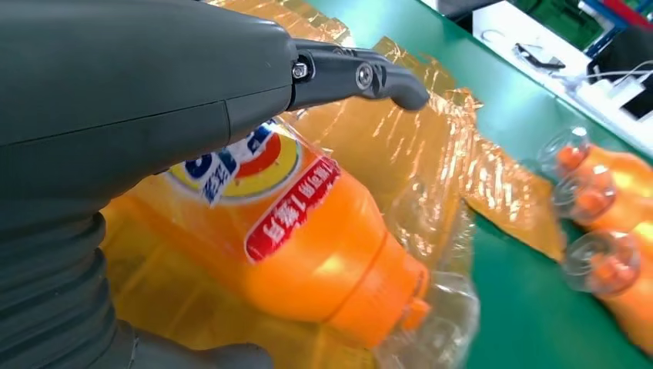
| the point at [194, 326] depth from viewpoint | 157 mm |
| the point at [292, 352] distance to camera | 171 mm |
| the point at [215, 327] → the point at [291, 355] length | 41 mm |
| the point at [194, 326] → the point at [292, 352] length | 51 mm |
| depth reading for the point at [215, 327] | 161 mm |
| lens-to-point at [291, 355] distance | 170 mm |
